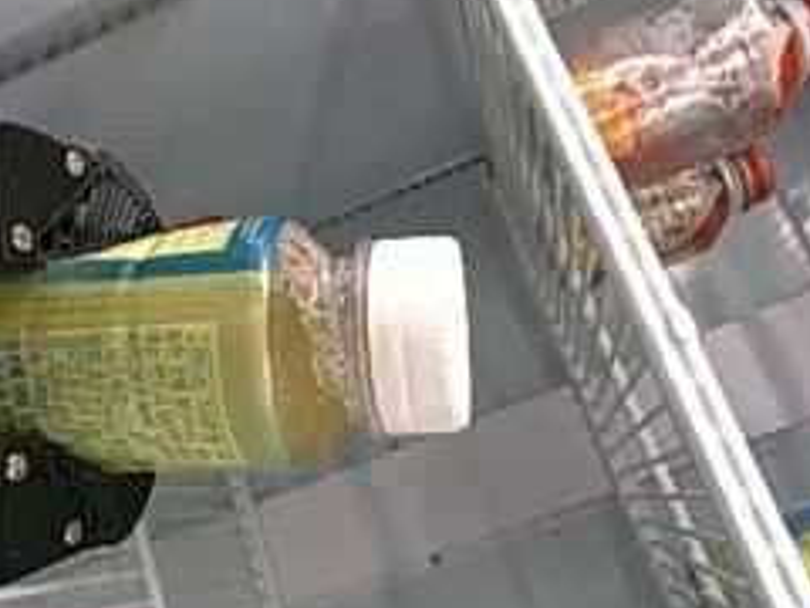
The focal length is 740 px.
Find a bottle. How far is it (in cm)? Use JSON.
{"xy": [197, 349], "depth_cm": 13.8}
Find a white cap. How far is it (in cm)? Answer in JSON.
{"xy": [416, 325], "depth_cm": 13.9}
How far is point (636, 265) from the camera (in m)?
0.224
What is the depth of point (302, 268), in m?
0.144
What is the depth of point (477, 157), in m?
0.577
